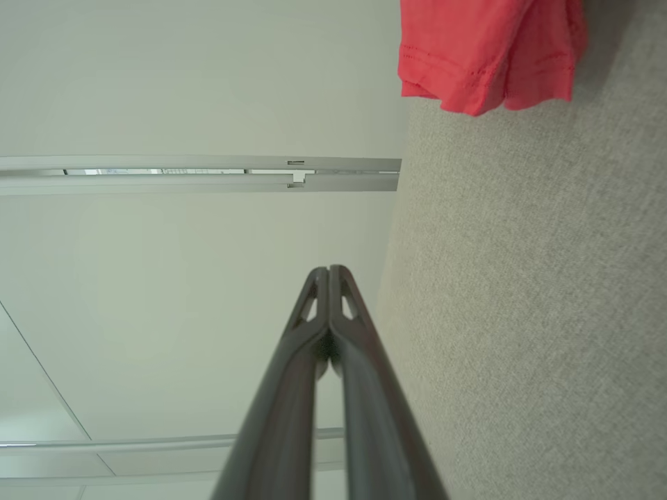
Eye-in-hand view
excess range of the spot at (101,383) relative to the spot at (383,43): 32 cm
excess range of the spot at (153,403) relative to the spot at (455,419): 68 cm
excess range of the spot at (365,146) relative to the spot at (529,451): 48 cm
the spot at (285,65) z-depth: 57 cm
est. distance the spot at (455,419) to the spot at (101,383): 98 cm
